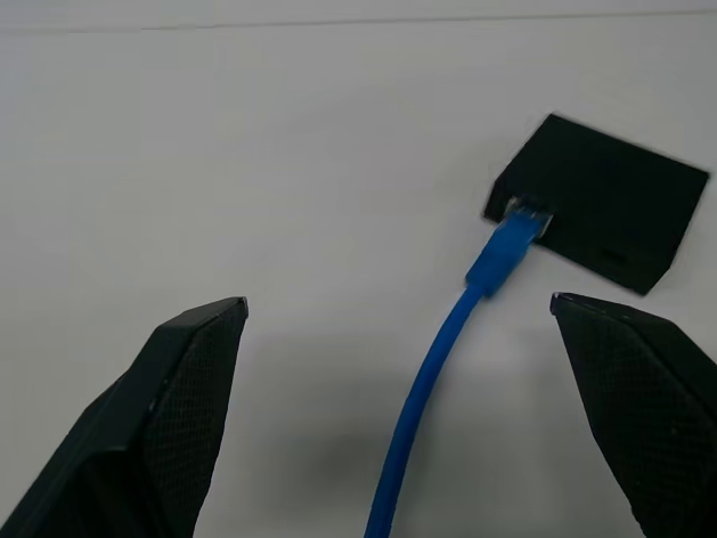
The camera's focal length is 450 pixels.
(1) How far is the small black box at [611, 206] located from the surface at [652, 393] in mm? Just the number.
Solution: 85
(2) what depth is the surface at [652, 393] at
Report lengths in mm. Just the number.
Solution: 68
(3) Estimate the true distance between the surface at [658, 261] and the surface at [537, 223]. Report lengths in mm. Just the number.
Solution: 35
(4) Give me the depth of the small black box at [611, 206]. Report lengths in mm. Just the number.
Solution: 137
